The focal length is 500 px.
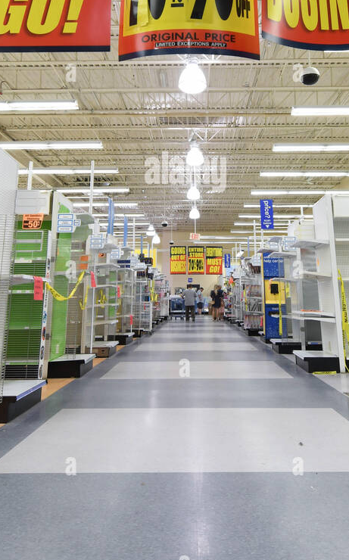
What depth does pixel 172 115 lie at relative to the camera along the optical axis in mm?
12736

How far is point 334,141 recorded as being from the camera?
1779cm

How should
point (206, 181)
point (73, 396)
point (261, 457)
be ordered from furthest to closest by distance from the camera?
point (206, 181), point (73, 396), point (261, 457)

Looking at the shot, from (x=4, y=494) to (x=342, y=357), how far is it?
5.60m

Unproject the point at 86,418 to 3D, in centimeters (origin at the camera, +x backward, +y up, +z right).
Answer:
(-511, -131, -85)

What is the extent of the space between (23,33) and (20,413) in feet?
12.0

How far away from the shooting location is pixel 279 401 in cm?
578

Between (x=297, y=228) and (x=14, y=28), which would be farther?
(x=297, y=228)

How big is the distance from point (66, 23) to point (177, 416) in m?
3.70

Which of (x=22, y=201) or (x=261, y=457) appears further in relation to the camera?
(x=22, y=201)

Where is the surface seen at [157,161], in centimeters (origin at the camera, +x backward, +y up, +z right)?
(-1874, 464, -66)

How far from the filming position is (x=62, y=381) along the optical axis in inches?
288

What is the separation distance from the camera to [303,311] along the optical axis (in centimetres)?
891

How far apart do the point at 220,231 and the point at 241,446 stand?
1176 inches

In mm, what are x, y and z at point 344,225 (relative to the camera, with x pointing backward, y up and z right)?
(-8031, 928, 2790)

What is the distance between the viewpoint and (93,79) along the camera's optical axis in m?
12.5

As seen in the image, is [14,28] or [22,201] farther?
[22,201]

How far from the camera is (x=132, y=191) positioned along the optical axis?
22676 mm

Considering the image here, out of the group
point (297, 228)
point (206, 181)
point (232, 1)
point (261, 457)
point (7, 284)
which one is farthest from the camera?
point (206, 181)

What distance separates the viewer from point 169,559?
2.40 meters

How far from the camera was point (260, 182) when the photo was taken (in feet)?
71.4

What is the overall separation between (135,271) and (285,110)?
6319mm

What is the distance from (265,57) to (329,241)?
516 cm
